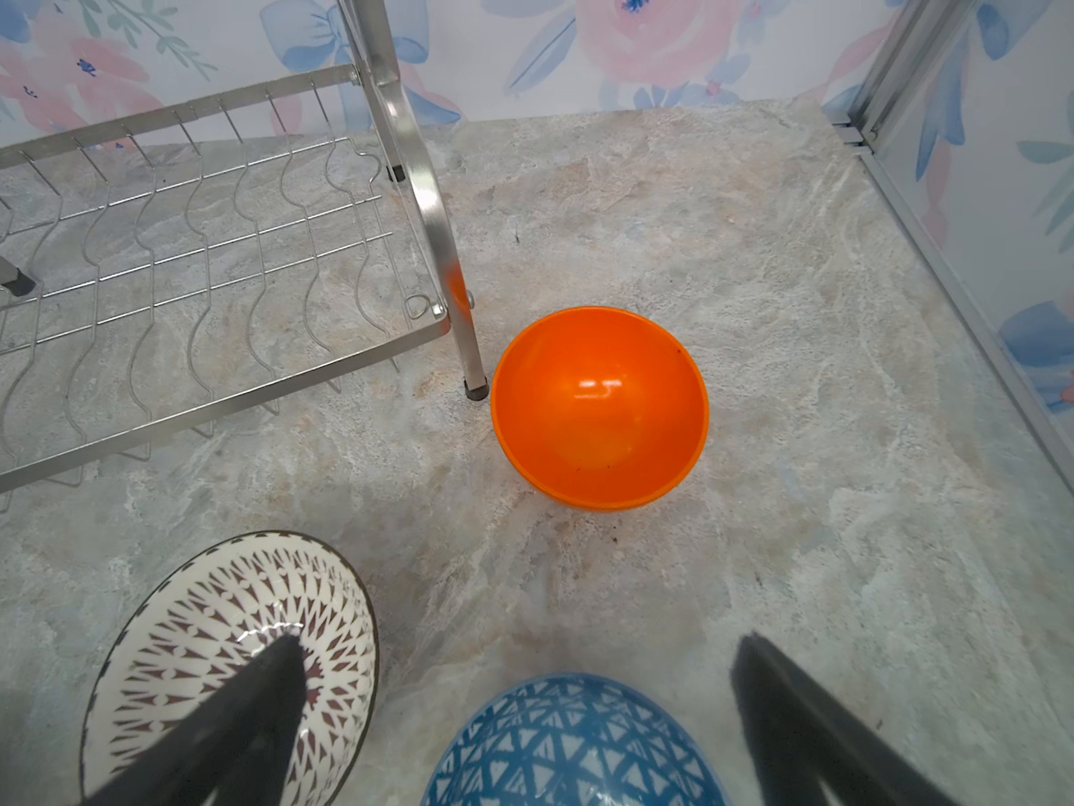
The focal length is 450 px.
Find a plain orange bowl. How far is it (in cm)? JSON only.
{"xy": [601, 412], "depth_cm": 27.0}
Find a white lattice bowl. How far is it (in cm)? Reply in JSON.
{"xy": [266, 586], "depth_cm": 23.0}
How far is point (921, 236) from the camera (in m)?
0.399
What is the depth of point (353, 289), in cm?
35.5
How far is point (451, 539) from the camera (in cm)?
26.5
